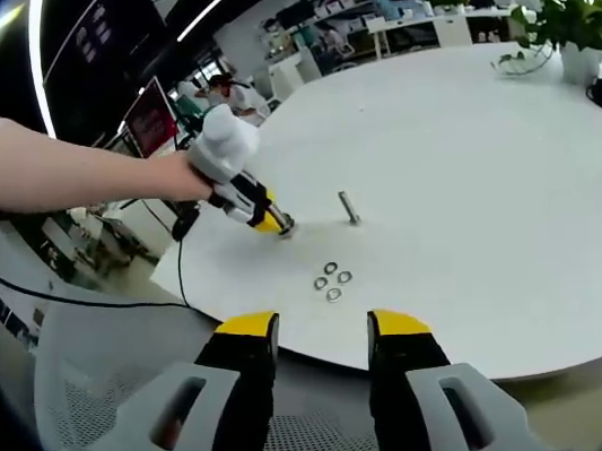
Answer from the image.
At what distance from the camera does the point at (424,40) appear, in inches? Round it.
118 inches
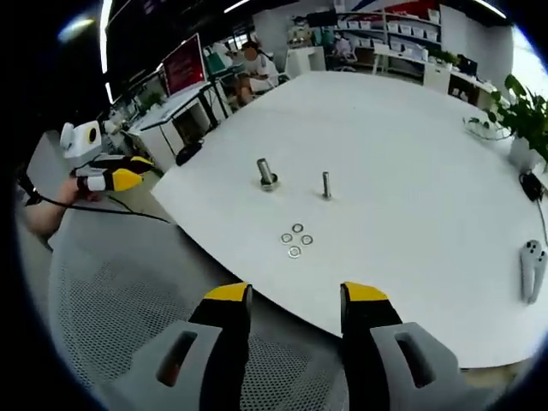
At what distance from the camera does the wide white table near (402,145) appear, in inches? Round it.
15 inches
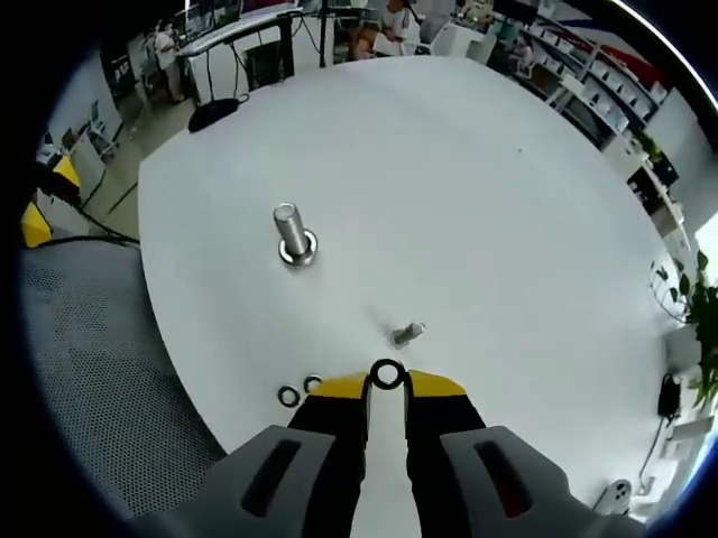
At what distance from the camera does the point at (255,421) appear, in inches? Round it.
6 inches
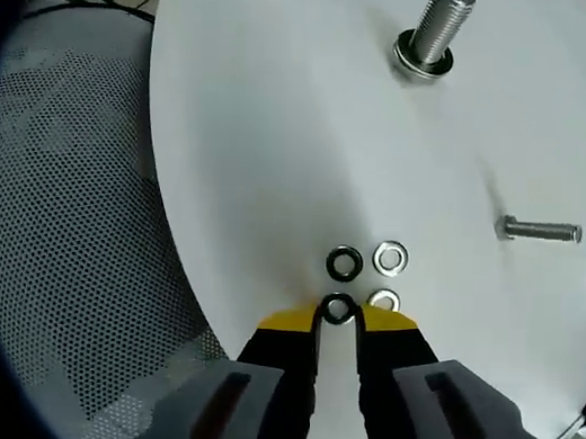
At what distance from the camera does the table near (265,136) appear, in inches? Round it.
5 inches
